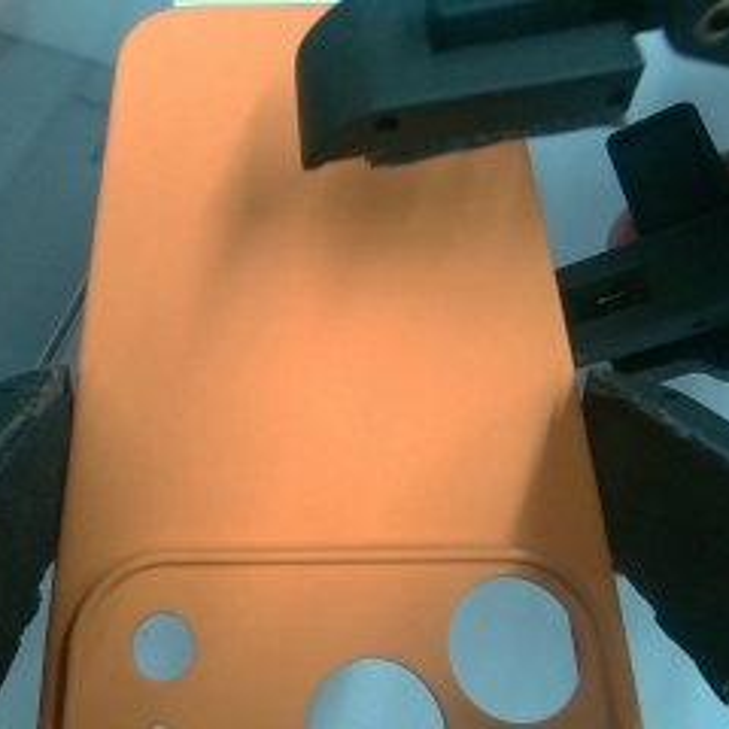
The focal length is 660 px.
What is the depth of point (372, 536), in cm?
7.9
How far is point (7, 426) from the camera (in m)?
0.072
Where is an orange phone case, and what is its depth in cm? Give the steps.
Location: (332, 469)
Endpoints: (80, 367), (572, 367)
Span in the image = 572 − 80 = 492 px
True span ≈ 6.6 cm
Distance = focal length × true span / span in the image = 660 × 6.6 / 492 = 8.9 cm
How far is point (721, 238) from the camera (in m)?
0.121
